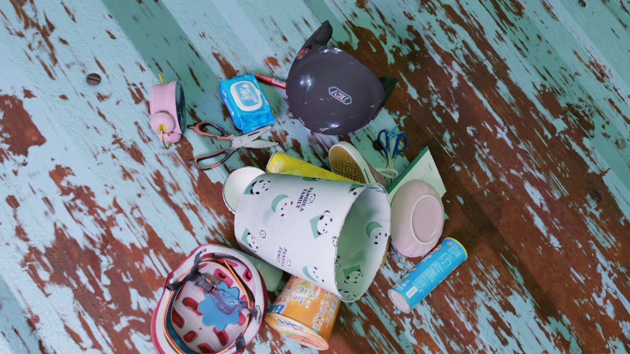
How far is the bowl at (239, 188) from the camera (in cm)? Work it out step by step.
Edge pixels: (257, 167), (227, 208)
True size: about 11.5 cm
Size in pixels = sqrt((257 - 227)^2 + (208 - 167)^2) = 51 px
Focal length: about 450 px
Distance = focal length * true size / size in pixels = 450 * 11.5 / 51 = 101.5 cm
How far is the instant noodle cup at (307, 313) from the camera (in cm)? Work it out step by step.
Edge pixels: (265, 315), (328, 346)
True size: about 15.0 cm
Size in pixels = sqrt((328 - 265)^2 + (346 - 315)^2) = 70 px
Distance = focal length * true size / size in pixels = 450 * 15.0 / 70 = 96.4 cm
